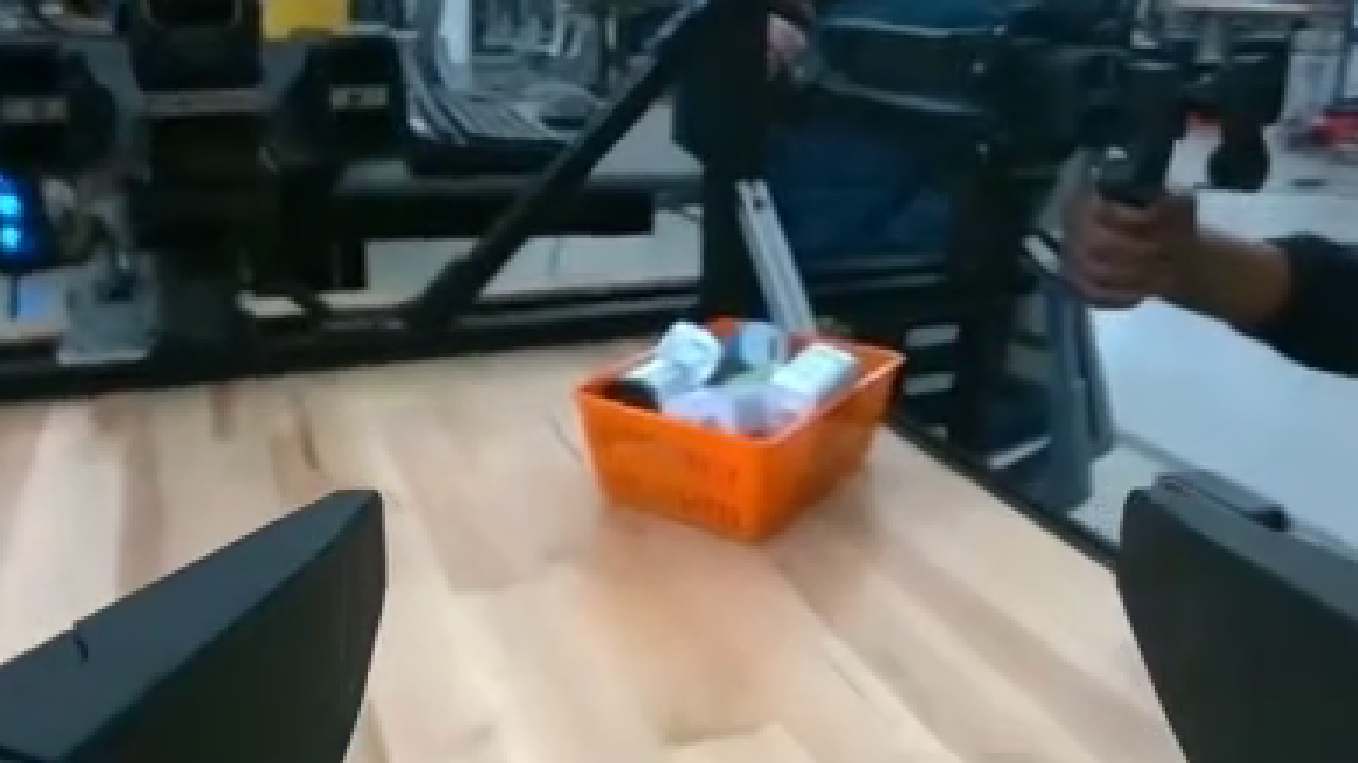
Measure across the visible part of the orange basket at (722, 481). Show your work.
Real size ≈ 14.6 cm
Opposite edges: (593, 461), (875, 428)
Size in pixels = √((875 − 593)² + (461 − 428)²) = 284 px
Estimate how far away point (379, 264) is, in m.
1.024
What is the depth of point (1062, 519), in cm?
53.9
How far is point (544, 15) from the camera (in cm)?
426.5
